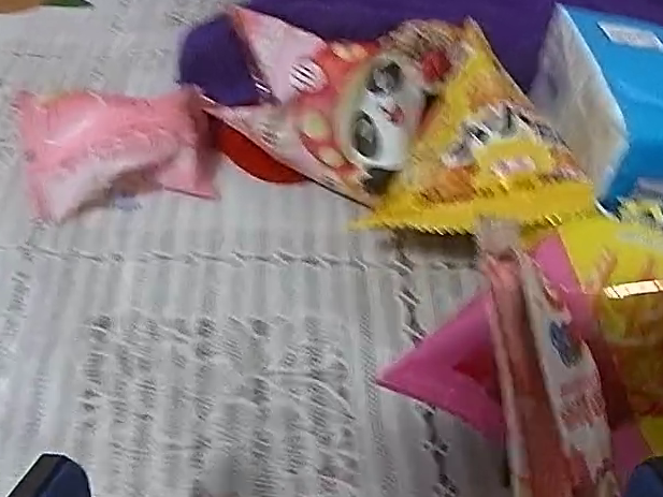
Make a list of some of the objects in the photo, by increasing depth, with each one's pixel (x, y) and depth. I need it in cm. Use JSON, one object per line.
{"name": "yellow snack bag", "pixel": [484, 150], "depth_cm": 18.5}
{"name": "pink snack package", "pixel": [81, 149], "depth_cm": 20.8}
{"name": "red snack bag", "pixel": [346, 116], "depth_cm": 21.0}

